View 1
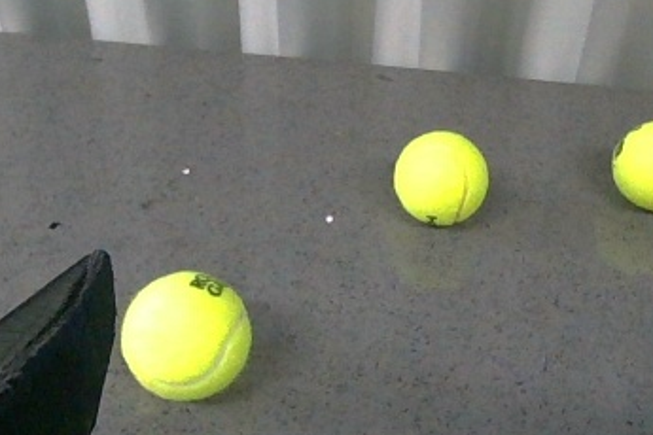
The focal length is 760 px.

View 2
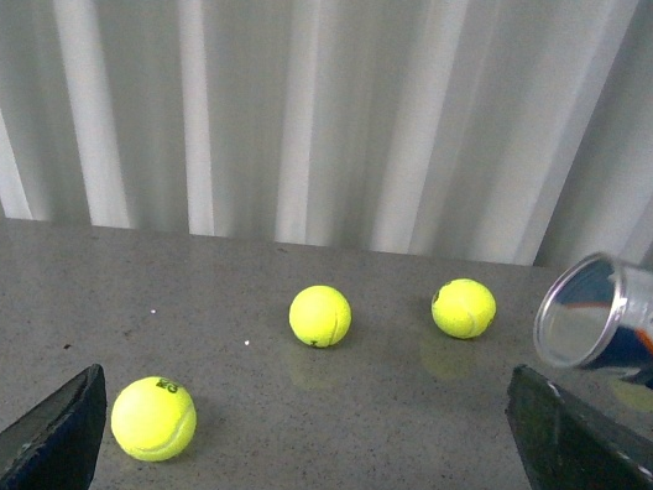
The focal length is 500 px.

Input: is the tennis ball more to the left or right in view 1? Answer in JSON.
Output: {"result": "left"}
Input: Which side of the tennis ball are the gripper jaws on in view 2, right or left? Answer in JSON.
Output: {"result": "right"}
